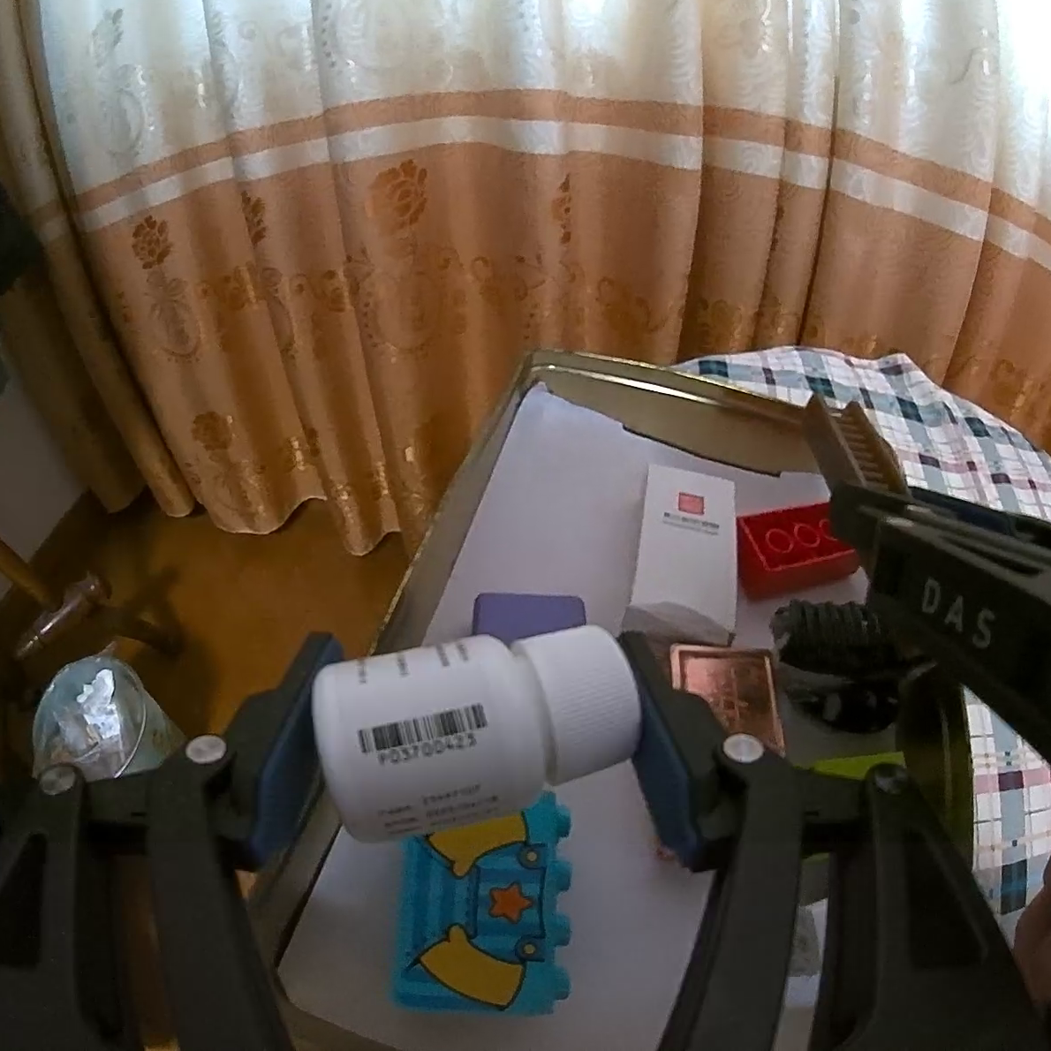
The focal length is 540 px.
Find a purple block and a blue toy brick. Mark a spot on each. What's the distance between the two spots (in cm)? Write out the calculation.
Purple block: pixel (530, 614), depth ≈ 17.9 cm
Blue toy brick: pixel (480, 918), depth ≈ 10.2 cm
Gap in the image plane ≈ 6.4 cm
Depth gap = 17.9 - 10.2 = 7.7 cm
Straight-line distance = √(gap in the image plane² + depth gap²) = √(6.4² + 7.7²) = 10.0 cm
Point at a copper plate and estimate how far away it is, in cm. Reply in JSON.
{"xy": [728, 688], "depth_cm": 16.0}
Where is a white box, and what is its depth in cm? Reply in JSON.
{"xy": [687, 547], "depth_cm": 19.2}
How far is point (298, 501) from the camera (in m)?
1.030
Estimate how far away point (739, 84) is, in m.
0.337
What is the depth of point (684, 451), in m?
0.266
